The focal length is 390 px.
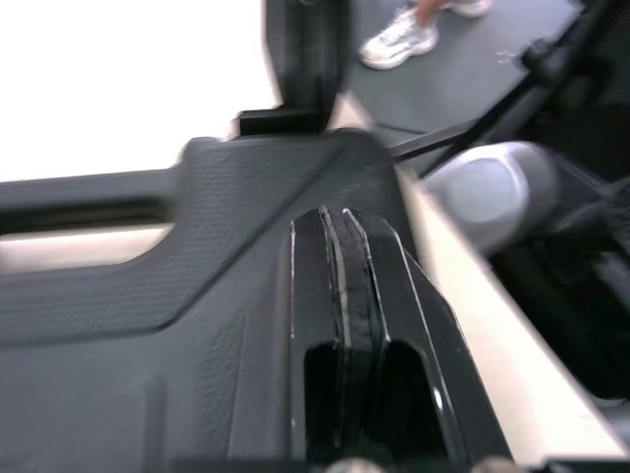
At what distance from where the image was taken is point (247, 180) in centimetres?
10.5

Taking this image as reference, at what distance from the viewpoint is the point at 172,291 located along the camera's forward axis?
9.1 cm

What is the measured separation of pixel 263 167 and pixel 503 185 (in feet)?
0.905

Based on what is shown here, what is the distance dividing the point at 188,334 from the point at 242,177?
43mm

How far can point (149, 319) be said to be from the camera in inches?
3.44

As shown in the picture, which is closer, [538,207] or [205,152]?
[205,152]

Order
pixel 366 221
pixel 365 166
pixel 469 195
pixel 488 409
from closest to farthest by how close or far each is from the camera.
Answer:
pixel 488 409
pixel 366 221
pixel 365 166
pixel 469 195

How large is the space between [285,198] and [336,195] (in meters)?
0.015

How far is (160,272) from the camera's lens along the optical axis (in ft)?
0.306

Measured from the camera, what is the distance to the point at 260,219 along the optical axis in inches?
4.10

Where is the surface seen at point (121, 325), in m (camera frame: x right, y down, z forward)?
(-0.044, 0.021, 0.088)

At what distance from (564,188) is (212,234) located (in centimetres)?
33.4

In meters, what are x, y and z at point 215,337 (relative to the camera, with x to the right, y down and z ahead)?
(-0.022, 0.023, 0.086)

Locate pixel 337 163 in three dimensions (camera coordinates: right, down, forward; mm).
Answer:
(6, -20, 110)

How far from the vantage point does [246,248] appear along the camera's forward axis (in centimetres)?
9.9

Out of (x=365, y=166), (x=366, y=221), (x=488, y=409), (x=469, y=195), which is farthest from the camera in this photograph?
(x=469, y=195)

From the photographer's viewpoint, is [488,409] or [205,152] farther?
[205,152]

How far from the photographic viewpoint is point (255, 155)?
0.364 ft

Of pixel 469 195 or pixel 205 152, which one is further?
pixel 469 195

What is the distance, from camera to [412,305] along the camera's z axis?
0.203 feet

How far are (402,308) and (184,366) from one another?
5.0cm

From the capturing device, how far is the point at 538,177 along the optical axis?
32.4cm

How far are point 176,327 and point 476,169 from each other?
0.308 metres
